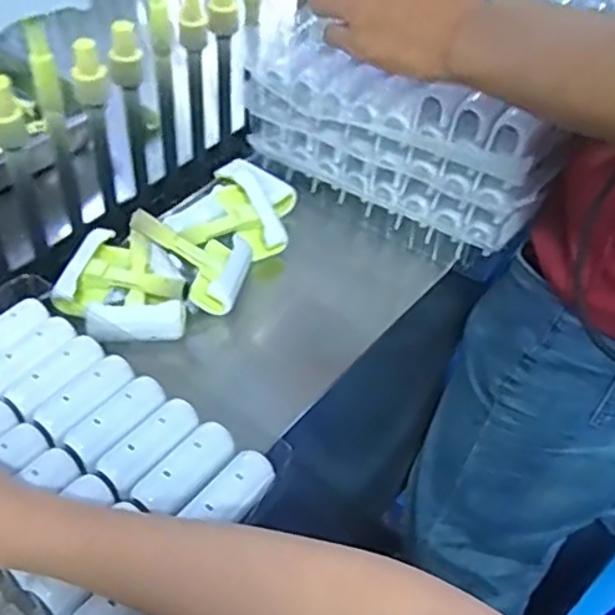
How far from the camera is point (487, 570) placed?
0.90 meters

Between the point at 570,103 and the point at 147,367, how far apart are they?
339mm

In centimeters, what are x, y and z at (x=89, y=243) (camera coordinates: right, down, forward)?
(-18.0, -5.1, 58.6)

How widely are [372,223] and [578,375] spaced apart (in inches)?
9.20

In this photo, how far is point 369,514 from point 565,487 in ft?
1.09

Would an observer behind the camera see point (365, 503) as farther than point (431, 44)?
Yes

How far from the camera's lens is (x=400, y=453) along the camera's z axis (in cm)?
91.1

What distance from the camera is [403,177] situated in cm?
65.3

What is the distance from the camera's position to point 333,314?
2.498ft

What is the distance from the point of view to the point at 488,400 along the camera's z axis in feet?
2.39

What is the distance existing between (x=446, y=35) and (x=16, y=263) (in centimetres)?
38.5

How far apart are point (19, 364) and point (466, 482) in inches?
20.36

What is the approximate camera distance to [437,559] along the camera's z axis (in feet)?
3.02

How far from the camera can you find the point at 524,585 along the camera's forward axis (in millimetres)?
920

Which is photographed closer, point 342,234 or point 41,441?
point 41,441

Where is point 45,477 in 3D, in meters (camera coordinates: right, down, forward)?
(-0.166, 0.108, 0.431)

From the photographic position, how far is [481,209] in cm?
62.5

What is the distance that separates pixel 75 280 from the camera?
0.57 metres

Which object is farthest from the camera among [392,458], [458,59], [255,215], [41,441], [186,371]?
[392,458]

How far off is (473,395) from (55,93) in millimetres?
492

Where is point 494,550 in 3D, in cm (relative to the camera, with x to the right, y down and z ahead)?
(23.0, 30.0, 85.6)

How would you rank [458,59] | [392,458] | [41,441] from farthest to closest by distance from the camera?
[392,458]
[458,59]
[41,441]

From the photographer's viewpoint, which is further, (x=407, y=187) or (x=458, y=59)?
(x=407, y=187)
